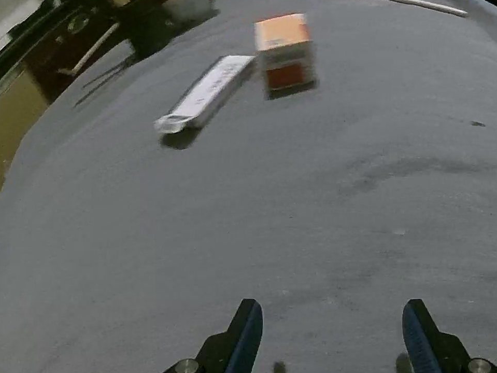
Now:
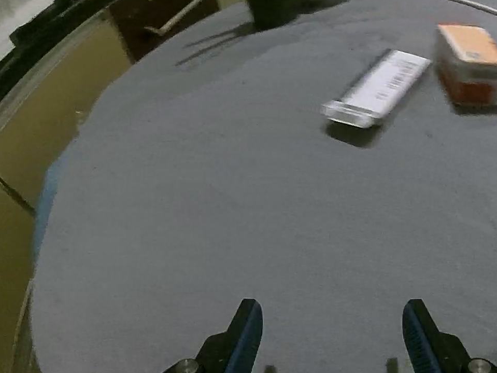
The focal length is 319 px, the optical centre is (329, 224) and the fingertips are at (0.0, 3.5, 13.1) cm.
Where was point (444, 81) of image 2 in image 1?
[263, 72]
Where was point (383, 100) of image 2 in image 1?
[200, 104]
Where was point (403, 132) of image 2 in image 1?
[218, 128]
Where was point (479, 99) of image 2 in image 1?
[292, 80]
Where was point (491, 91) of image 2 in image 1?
[301, 69]
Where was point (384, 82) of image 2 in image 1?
[206, 87]
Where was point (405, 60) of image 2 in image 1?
[231, 63]
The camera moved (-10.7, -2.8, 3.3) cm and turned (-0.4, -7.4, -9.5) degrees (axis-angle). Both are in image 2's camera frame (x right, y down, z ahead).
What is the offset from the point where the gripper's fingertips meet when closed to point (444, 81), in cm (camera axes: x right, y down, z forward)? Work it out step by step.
In image 1: (263, 72)
Lens distortion: too large to triangulate
Depth ≈ 25.7 cm
Right of the camera ≈ 10.5 cm
Down from the camera ≈ -13.1 cm
From the fingertips = (right, down, depth) - fingertips = (10.5, -13.1, 25.7) - (0.0, 3.5, 13.1) = (10.5, -16.6, 12.6) cm
Between the fingers? no
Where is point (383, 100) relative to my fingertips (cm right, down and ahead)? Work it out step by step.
In image 1: (200, 104)
Lens distortion: too large to triangulate
Depth ≈ 23.8 cm
Right of the camera ≈ 4.2 cm
Down from the camera ≈ -9.9 cm
From the fingertips = (right, down, depth) - fingertips = (4.2, -9.9, 23.8) - (0.0, 3.5, 13.1) = (4.2, -13.4, 10.7) cm
Between the fingers? no
